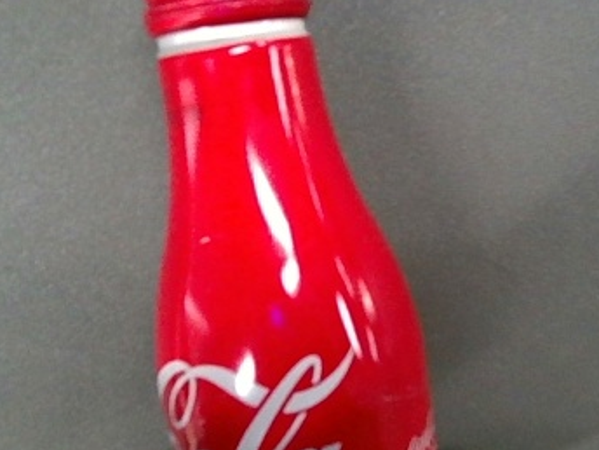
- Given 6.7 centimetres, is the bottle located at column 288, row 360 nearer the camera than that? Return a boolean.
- false
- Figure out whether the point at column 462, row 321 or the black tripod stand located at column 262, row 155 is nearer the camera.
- not in view
